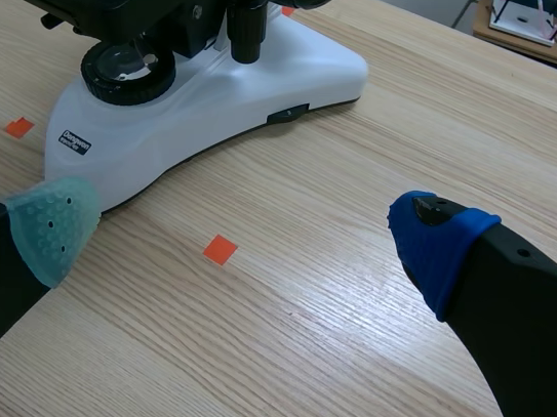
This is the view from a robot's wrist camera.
The depth of the spot at pixel (x=6, y=171) is 12.7 inches.
The spot at pixel (x=428, y=55) has a depth from the camera of 17.3 inches.
The range from the camera to the spot at pixel (x=302, y=186) is 13.4 inches.
From where the picture was taken, the spot at pixel (x=545, y=48) is about 41.4 inches away.
The estimated distance from the spot at pixel (x=545, y=48) to the spot at pixel (x=342, y=181) is 41.2 inches.
Judging by eye, the spot at pixel (x=137, y=225) is 12.1 inches from the camera.
